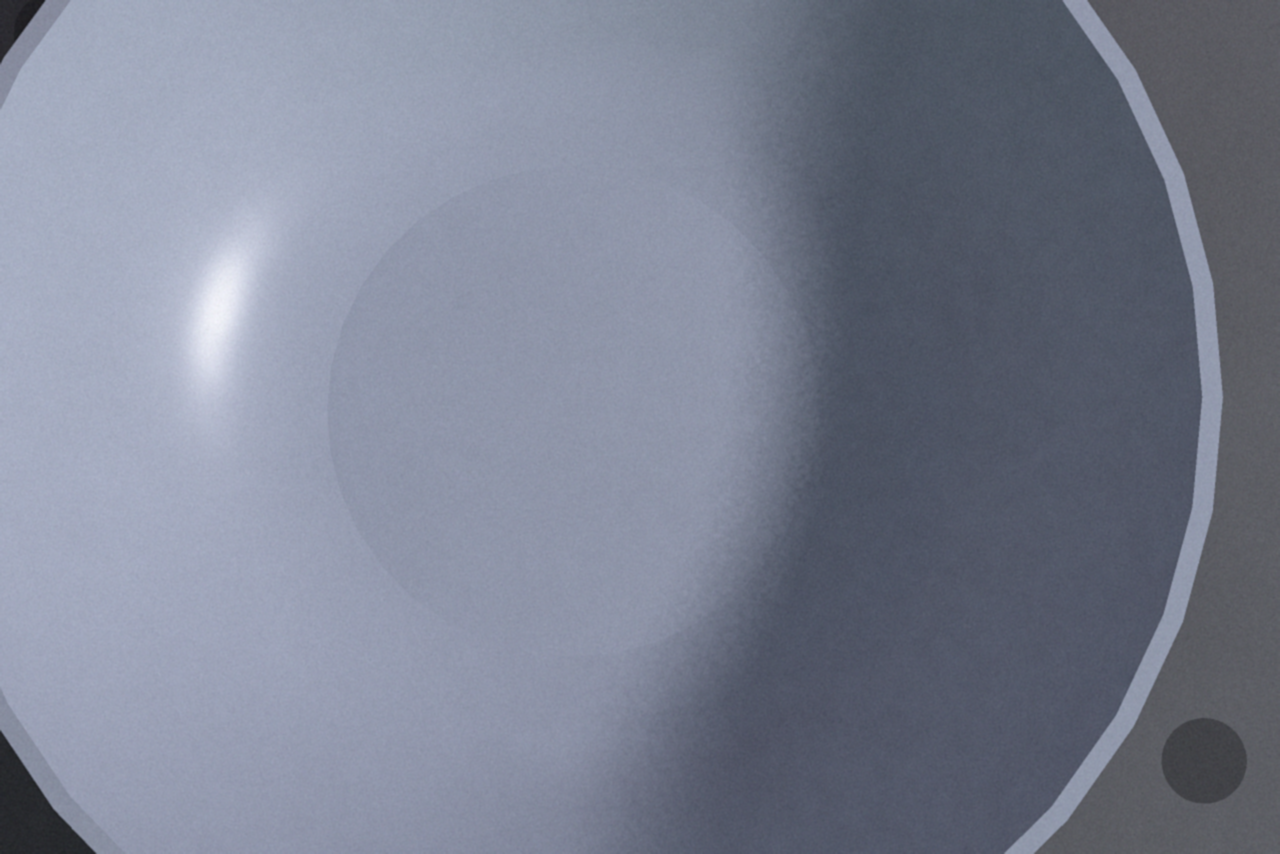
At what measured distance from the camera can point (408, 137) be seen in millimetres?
523

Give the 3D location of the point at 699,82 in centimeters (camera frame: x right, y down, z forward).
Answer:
(1.0, -5.6, 52.1)

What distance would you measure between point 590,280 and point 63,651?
0.105m

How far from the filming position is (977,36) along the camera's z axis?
0.495 m

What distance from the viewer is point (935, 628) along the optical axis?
0.508 meters

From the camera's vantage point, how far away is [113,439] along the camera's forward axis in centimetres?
50.6

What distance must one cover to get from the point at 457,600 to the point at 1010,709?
0.092 m

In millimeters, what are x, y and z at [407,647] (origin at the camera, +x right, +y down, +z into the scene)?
(-37, 36, 520)

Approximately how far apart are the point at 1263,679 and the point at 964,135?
10.2cm

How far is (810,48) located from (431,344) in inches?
3.05

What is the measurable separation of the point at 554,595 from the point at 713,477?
3.2 centimetres

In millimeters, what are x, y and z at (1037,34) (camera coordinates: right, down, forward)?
(60, -59, 485)

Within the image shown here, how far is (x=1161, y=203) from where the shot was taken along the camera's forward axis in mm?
476

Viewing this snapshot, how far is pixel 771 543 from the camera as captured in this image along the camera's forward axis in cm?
52.1

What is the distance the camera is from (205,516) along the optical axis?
0.514 metres

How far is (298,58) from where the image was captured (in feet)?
1.676

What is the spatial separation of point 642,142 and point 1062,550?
0.096m

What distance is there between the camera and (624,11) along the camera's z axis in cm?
51.7
